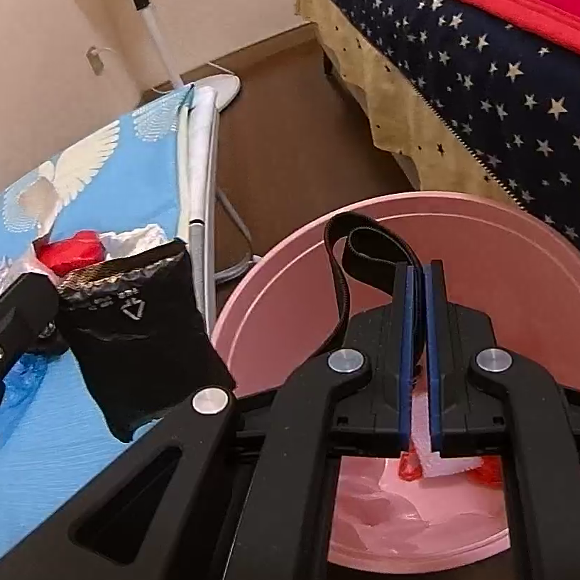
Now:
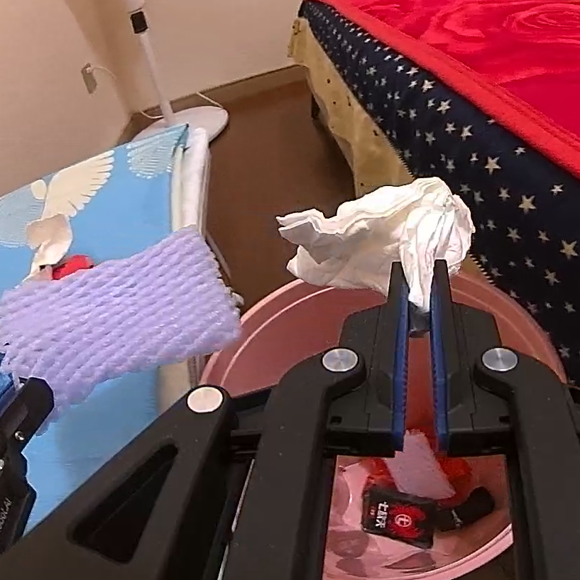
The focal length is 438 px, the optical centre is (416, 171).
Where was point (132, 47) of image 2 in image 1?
[136, 25]
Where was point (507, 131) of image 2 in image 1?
[527, 33]
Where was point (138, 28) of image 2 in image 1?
[139, 5]
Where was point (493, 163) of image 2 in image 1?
[514, 69]
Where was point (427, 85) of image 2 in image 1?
[436, 4]
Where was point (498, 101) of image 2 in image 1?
[513, 5]
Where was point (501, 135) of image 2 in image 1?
[521, 38]
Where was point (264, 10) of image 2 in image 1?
out of view
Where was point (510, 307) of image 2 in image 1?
[547, 234]
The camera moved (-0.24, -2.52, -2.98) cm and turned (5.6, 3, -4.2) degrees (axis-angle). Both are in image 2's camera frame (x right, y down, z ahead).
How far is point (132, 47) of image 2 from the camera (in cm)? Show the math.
Same point in image 1: (136, 25)
Lens distortion: too large to triangulate
Depth by eye ≈ 131.7 cm
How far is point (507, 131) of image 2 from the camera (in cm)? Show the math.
Same point in image 1: (527, 33)
Lens distortion: too large to triangulate
Depth by eye ≈ 27.5 cm
